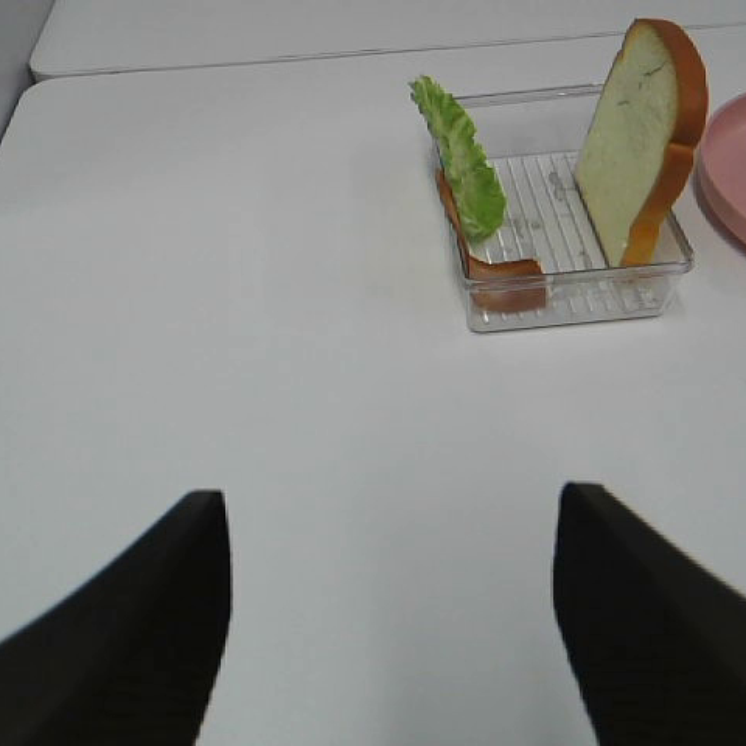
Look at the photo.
Determine whether the bread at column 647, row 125 lies to the left or right of the gripper fingers in image coordinates.
right
moving the gripper 6 inches forward: do the fingertips end up short of the bread? Return a boolean.
true
To get the bread over to the lettuce leaf, would it have to go right or left in the image?
left
With a forward move of 7 inches, do the fingertips end up short of where they'd be level with the lettuce leaf? Return a boolean.
true
Which vertical direction in the frame moves the gripper away from the bread?
down
